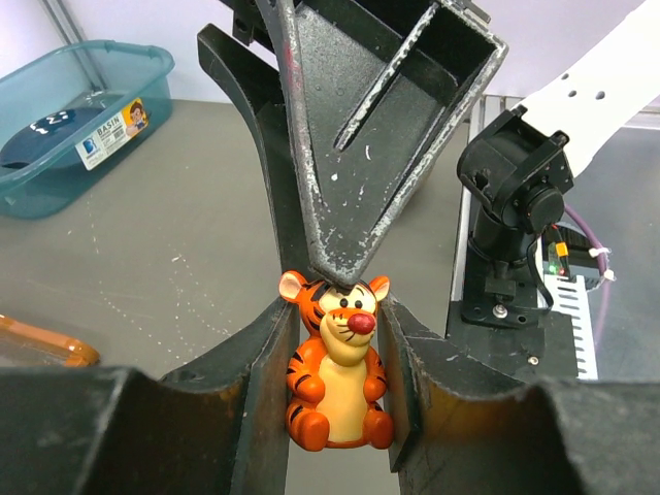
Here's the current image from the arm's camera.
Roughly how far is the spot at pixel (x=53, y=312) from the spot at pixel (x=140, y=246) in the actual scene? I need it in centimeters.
Approximately 11.4 cm.
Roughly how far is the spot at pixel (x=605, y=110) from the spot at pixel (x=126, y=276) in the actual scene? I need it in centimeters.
Approximately 49.1 cm.
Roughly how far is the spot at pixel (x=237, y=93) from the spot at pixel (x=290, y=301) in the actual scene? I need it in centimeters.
Approximately 9.4 cm.
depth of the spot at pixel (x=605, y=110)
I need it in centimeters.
Approximately 30.4 cm.
